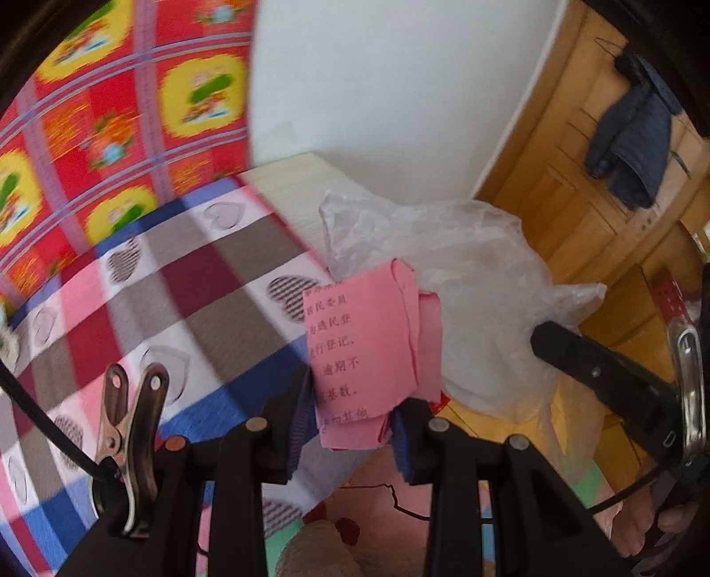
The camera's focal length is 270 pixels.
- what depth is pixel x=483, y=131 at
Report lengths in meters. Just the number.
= 0.849
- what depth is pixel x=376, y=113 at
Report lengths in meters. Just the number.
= 0.457
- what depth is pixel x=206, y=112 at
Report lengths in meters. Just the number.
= 0.247
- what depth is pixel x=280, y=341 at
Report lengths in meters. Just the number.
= 0.235
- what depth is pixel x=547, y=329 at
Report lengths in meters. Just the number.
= 0.102
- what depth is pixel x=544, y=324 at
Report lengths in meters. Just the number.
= 0.104
